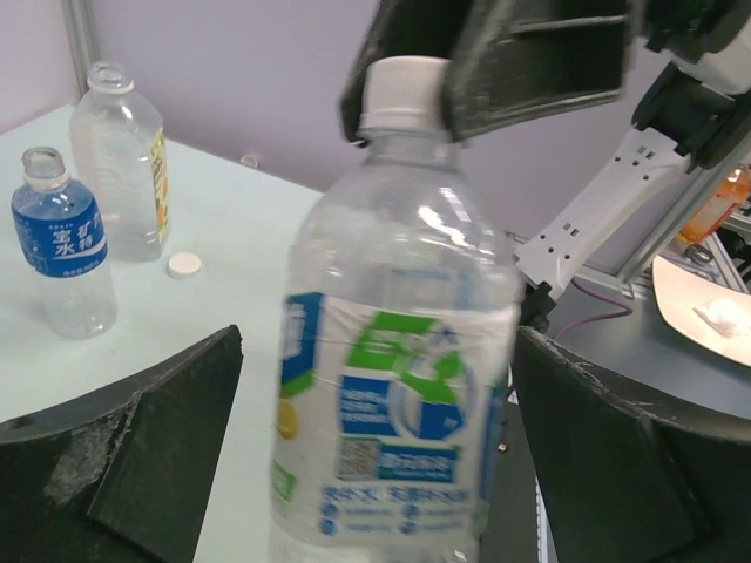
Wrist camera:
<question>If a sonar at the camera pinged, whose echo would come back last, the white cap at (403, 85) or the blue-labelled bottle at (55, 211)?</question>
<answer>the blue-labelled bottle</answer>
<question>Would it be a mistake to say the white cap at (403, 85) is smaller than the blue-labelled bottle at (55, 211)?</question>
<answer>no</answer>
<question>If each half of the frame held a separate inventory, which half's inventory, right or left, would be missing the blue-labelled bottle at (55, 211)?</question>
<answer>right</answer>
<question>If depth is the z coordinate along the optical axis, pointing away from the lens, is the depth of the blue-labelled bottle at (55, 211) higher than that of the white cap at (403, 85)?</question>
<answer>yes</answer>
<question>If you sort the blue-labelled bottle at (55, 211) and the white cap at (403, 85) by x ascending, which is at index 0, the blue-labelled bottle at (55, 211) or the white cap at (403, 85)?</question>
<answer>the blue-labelled bottle</answer>
